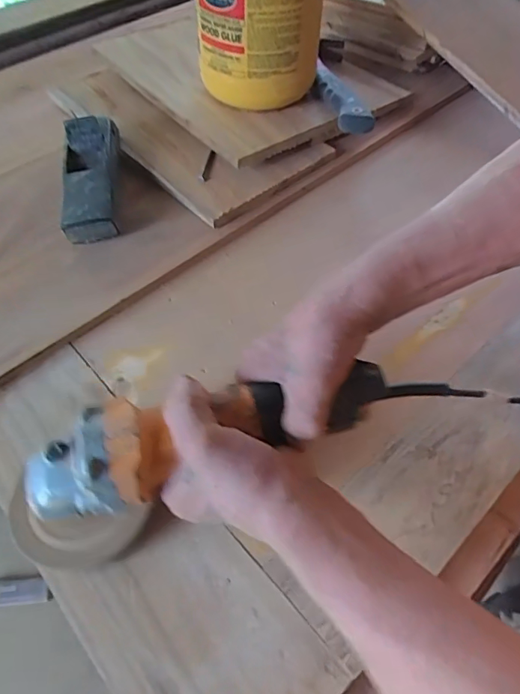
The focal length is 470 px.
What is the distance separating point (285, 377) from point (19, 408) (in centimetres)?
27.2

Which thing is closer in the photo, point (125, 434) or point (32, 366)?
point (125, 434)

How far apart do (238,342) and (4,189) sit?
0.406 metres

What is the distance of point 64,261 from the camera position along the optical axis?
1.802 feet

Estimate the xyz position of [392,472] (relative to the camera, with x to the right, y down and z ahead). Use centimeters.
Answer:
(11.4, 10.8, 40.7)

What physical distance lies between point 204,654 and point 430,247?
331 mm

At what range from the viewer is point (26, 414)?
1.465 feet

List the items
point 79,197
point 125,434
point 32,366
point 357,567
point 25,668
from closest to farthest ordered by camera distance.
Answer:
point 357,567 < point 125,434 < point 25,668 < point 32,366 < point 79,197

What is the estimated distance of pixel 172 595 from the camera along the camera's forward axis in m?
0.358

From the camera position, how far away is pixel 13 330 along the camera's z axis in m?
0.493

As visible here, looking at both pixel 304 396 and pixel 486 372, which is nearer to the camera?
pixel 304 396

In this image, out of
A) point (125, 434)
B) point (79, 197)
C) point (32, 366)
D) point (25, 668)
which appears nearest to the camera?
point (125, 434)

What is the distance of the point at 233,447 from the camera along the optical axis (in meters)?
0.307

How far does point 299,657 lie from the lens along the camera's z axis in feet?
1.086

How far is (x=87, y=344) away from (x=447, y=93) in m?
0.671

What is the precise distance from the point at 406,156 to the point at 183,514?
1.886ft

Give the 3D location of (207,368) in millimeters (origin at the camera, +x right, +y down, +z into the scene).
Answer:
(-52, 21, 471)

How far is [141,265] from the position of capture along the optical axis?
537 millimetres

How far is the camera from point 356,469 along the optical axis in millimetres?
410

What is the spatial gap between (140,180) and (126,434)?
407mm

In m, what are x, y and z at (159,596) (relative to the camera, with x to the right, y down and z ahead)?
(-0.076, 0.189, 0.358)

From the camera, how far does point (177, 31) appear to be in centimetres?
78.9

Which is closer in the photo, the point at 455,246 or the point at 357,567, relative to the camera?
the point at 357,567
